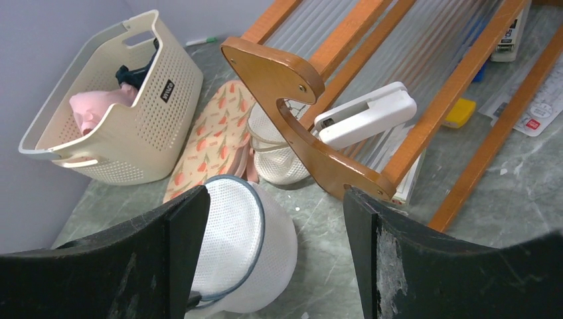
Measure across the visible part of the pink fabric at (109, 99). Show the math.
True size ≈ 15.0 cm
Endpoints: (74, 117), (134, 87)
Size in the image = √((134 − 74)² + (117 − 87)²) = 67 px
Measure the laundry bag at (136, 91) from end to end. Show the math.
True size ≈ 36.6 cm
Endpoints: (83, 174), (173, 36)
Size in the image = √((173 − 83)² + (174 − 36)²) = 165 px
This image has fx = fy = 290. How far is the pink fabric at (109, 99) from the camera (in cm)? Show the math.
Distance = focal length × true size ÷ size in the image = 290 × 15.0 ÷ 67 = 64.9 cm
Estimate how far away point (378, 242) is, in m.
0.10
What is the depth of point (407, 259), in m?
0.07
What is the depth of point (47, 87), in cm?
70.0
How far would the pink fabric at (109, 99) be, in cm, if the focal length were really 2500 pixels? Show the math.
Distance = focal length × true size ÷ size in the image = 2500 × 15.0 ÷ 67 = 559.7 cm
